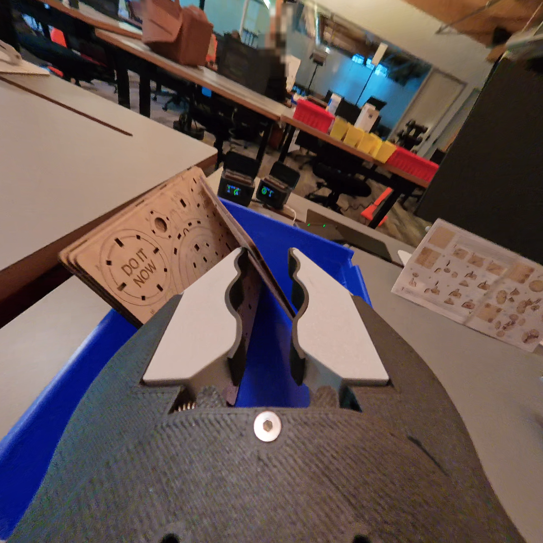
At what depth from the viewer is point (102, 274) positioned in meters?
0.132

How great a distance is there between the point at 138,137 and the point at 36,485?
614mm

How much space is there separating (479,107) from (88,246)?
618 mm

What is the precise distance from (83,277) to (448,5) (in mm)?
7547

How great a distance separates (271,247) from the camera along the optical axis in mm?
331

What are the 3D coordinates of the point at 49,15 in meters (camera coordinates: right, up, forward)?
(-1.376, 1.588, 1.413)

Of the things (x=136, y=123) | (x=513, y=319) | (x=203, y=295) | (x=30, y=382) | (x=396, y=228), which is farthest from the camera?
(x=396, y=228)

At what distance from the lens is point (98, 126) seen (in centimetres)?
48.8

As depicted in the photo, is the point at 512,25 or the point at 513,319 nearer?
the point at 513,319

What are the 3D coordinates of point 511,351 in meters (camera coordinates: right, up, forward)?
(0.512, -0.172, 0.487)

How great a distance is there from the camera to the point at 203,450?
4.6 centimetres

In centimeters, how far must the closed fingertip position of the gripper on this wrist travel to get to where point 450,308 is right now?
51.6

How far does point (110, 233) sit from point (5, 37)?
127.5 cm

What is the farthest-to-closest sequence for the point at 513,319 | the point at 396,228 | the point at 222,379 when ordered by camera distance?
1. the point at 396,228
2. the point at 513,319
3. the point at 222,379

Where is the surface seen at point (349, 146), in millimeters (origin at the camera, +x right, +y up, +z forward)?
(519, 823, 1505)

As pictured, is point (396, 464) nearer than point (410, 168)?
Yes

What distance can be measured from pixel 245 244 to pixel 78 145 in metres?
0.464

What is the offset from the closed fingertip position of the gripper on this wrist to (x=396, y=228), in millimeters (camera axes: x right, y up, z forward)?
(1719, 582, 2976)

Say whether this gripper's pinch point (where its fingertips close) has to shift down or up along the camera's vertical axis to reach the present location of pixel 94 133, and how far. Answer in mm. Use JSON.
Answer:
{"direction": "up", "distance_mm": 263}

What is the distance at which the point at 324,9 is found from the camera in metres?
4.919

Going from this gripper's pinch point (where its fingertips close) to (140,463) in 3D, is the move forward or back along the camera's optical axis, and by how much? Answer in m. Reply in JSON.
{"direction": "back", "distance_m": 0.108}

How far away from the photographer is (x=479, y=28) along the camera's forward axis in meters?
4.550

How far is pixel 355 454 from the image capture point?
4.6cm

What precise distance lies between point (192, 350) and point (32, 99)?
72.1 centimetres

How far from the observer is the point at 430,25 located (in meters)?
4.780

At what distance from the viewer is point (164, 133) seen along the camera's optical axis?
0.600 m

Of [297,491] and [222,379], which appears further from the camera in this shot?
[222,379]
